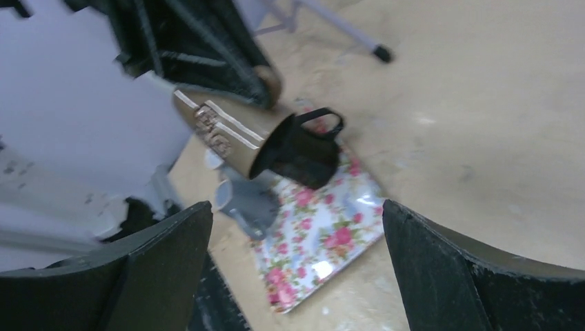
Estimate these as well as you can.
If a photographer sorted just the brown cup and the mug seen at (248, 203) into near and far layers, would the mug go in the foreground or the background?
The background
Which direction, right or left, would the mug travel in this view if relocated to the gripper's other side?
Right
If the photo is revealed on screen with an upward wipe, which of the mug or the brown cup shows up first?
The mug
When handing tools across in bottom-to-top image order, which of the mug or the brown cup passes over first?
The mug
